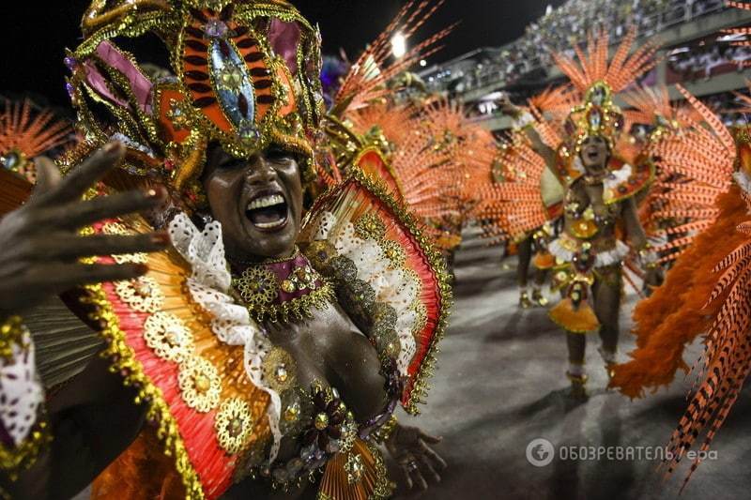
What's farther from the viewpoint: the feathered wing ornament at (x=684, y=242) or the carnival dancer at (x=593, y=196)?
carnival dancer

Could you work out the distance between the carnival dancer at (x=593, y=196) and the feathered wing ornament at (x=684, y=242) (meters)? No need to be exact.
1.5

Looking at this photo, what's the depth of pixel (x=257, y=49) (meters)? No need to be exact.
1.5

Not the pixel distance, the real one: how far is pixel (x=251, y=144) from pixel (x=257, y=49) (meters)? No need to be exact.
0.2

